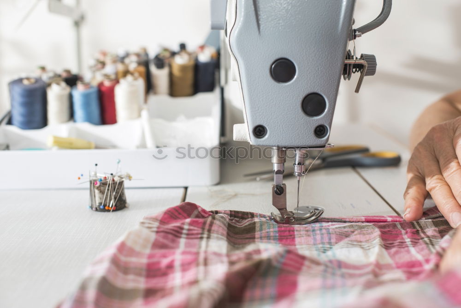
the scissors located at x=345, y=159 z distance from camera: 82.0 cm.
